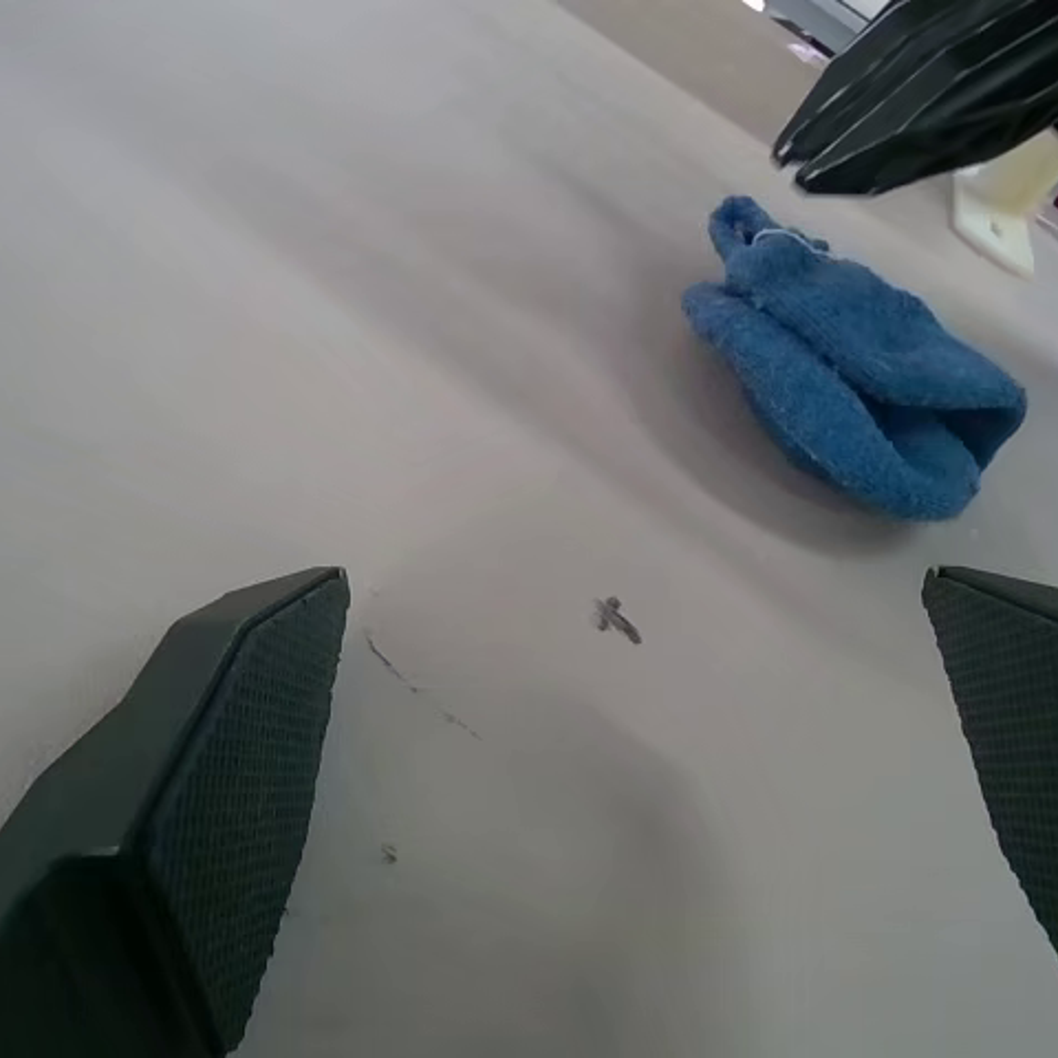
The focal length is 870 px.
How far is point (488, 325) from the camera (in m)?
0.173
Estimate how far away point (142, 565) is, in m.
0.106
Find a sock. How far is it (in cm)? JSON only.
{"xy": [854, 384], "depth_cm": 17.9}
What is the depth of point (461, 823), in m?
0.102
